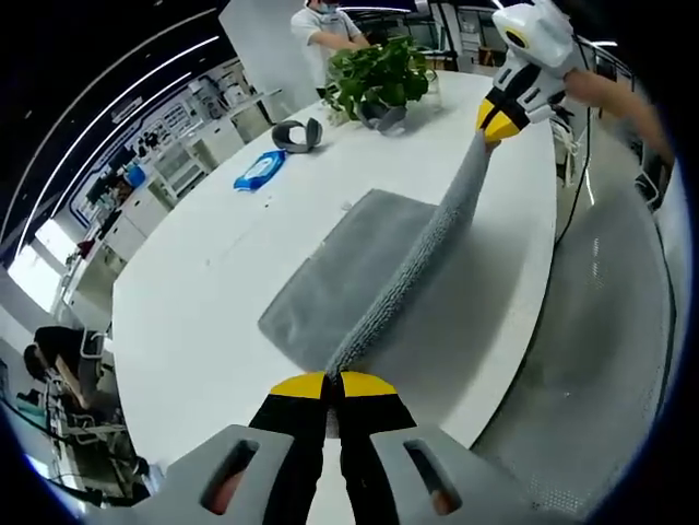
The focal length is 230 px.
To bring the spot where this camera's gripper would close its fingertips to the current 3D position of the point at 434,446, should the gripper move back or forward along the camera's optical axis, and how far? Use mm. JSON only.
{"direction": "back", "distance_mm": 78}

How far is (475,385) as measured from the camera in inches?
8.44

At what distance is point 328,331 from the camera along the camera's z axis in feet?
1.021

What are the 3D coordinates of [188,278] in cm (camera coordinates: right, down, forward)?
(-37.6, 3.0, 48.1)

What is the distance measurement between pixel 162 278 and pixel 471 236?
76.5 centimetres

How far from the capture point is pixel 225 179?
2.457ft

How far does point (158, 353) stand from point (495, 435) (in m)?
0.630

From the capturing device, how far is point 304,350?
0.999 feet

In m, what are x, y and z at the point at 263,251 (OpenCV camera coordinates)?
(-0.155, -0.031, 0.446)

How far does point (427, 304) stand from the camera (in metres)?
0.291

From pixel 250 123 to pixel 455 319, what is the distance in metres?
4.378

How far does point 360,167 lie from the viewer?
0.519 m

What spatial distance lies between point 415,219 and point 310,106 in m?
1.067

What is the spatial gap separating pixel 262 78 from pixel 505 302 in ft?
12.637

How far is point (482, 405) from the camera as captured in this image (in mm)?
197

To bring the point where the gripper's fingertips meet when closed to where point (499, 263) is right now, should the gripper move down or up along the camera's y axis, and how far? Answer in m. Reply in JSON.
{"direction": "up", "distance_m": 0.055}

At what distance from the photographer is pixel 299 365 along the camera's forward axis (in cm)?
29.3

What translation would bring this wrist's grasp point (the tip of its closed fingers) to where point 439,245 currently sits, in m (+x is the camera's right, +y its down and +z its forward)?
(0.066, -0.064, 0.015)

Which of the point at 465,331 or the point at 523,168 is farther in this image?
the point at 523,168

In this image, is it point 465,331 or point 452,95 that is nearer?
point 465,331

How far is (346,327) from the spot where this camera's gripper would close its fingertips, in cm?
18.6

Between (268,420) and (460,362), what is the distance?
25.1 cm

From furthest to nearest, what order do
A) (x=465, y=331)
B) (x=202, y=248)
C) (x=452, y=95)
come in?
(x=452, y=95) → (x=202, y=248) → (x=465, y=331)

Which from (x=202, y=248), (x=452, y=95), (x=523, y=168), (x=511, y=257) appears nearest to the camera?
(x=511, y=257)

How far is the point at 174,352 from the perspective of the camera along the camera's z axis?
0.365m

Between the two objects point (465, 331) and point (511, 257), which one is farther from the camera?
point (511, 257)

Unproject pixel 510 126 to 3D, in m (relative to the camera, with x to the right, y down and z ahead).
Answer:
(0.176, -0.145, 0.157)
